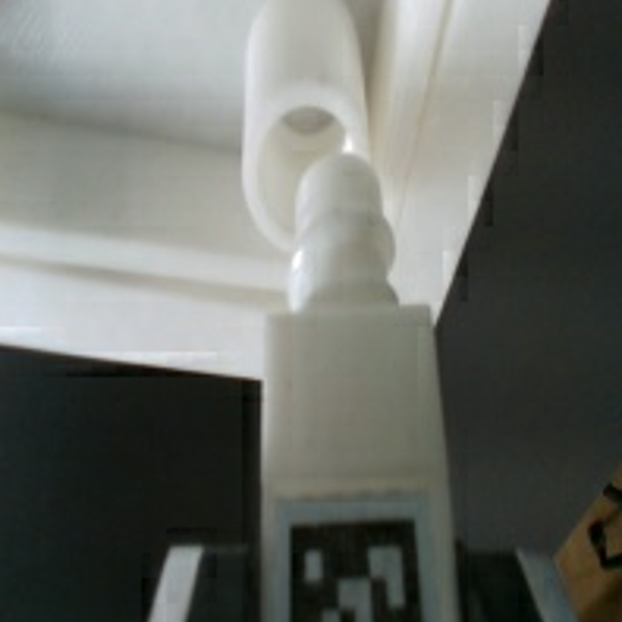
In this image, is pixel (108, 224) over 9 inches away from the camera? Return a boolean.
false
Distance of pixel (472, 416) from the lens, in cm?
23.0 centimeters
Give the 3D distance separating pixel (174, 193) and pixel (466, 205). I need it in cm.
8.2 centimeters
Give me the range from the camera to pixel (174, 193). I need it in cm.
14.4 centimeters
